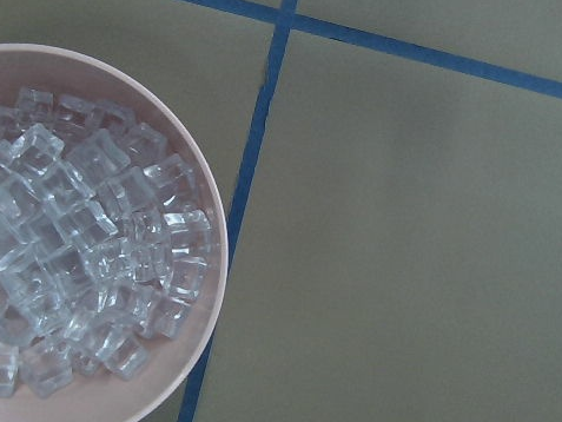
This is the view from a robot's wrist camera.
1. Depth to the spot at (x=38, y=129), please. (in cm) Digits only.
30.2
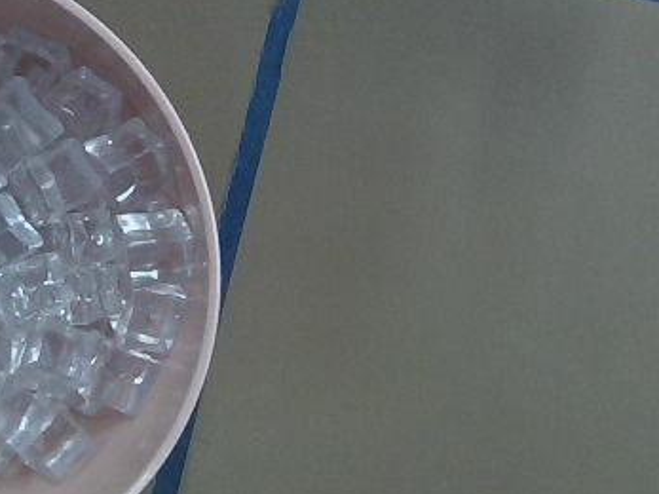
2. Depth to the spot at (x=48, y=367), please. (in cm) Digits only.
31.1
